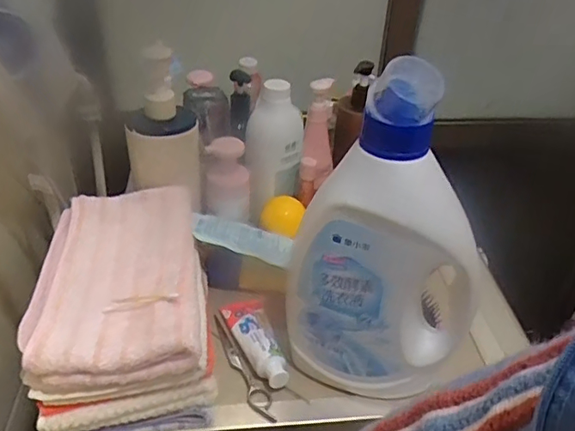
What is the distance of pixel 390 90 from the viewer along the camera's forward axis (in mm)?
408

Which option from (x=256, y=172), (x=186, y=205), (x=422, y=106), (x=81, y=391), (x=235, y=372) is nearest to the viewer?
(x=422, y=106)

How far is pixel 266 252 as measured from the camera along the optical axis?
64.1 centimetres

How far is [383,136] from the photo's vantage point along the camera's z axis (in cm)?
43.0

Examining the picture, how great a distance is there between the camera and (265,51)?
1035mm

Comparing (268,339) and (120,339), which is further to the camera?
(268,339)

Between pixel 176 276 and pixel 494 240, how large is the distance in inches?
43.40

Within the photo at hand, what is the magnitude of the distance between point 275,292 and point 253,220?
119mm

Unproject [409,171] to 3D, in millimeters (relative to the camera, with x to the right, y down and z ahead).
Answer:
(108, -39, 466)

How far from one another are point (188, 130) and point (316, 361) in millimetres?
312

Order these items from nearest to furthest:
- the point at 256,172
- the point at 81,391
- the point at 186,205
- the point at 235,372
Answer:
1. the point at 81,391
2. the point at 235,372
3. the point at 186,205
4. the point at 256,172

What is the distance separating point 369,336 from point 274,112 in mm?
334

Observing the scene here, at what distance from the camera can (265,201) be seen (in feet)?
2.394

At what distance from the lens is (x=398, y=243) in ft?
1.473

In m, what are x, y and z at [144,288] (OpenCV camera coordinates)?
(-0.143, 0.074, 0.530)

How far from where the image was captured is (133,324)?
496 mm

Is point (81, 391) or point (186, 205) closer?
point (81, 391)

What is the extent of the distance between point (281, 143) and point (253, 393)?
0.332m

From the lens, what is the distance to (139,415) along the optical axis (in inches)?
19.99

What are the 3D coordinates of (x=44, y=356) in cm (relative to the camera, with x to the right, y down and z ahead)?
(-20.8, 12.1, 45.4)

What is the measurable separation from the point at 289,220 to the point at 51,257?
29.8 centimetres

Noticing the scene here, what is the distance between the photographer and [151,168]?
64.7 cm

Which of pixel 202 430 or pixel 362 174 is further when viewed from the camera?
pixel 202 430
